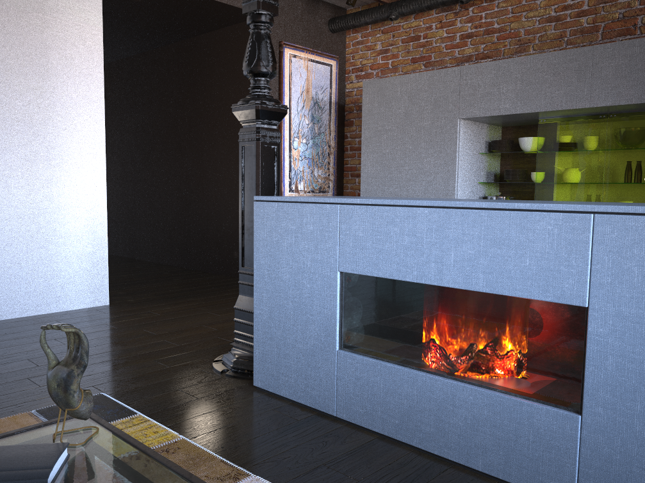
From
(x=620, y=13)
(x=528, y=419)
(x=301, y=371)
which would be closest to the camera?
(x=528, y=419)

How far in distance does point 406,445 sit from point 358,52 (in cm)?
467

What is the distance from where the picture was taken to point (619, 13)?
4134 millimetres

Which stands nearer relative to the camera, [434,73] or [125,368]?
[125,368]

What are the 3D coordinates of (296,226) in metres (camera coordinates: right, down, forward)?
(-0.10, -0.06, 2.24)

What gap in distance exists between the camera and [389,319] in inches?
77.5

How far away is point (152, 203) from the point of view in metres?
6.58

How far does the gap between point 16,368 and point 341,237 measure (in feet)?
5.83

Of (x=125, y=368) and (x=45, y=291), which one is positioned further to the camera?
(x=45, y=291)

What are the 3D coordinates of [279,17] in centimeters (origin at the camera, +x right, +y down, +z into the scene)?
(-39, -205, 521)

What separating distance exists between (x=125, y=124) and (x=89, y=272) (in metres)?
3.34

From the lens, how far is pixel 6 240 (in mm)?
3663

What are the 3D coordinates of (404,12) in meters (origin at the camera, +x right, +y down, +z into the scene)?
(0.73, -2.05, 5.09)

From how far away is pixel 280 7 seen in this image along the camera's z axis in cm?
522

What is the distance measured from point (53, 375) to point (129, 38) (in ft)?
18.5

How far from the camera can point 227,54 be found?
5.48 metres

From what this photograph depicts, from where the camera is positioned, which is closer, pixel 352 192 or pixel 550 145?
pixel 550 145

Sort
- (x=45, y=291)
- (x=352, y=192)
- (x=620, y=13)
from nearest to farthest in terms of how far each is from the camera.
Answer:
(x=45, y=291) < (x=620, y=13) < (x=352, y=192)

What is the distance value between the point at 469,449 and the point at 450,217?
0.72 metres

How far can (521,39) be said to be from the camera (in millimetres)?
4631

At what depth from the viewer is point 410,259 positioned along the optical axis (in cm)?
187

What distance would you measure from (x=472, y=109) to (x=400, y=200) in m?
2.59

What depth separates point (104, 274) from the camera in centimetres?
417
